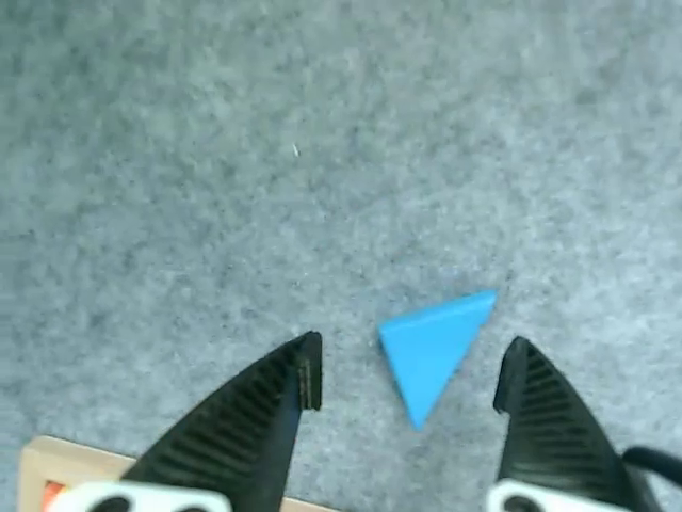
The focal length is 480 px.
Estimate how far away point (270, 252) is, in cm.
14.5
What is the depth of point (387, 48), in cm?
13.1
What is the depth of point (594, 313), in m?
0.138
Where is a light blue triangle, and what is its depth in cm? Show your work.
Location: (434, 344)
Endpoints: (390, 320), (460, 362)
Size in the image = sqrt((460 - 390)^2 + (362 - 320)^2) = 82 px
Real size: about 2.3 cm
Distance = focal length * real size / size in the image = 480 * 2.3 / 82 = 13.5 cm
